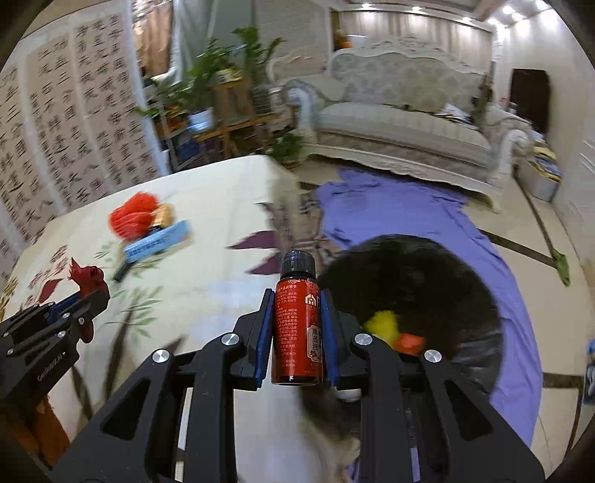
| camera proximity the purple sheet at [409, 216] vs the black cap at [298, 264] | black cap |
| camera proximity the pale sofa at [402, 126] vs point [359, 341] | point [359, 341] |
| camera proximity point [212, 214] vs point [405, 157] | point [212, 214] |
| camera proximity point [439, 214] vs point [364, 260] | point [364, 260] |
| camera proximity point [354, 276] vs point [284, 145] | point [354, 276] |
| distance from camera to the open black trash bag at [428, 282] (cm) | 31 |
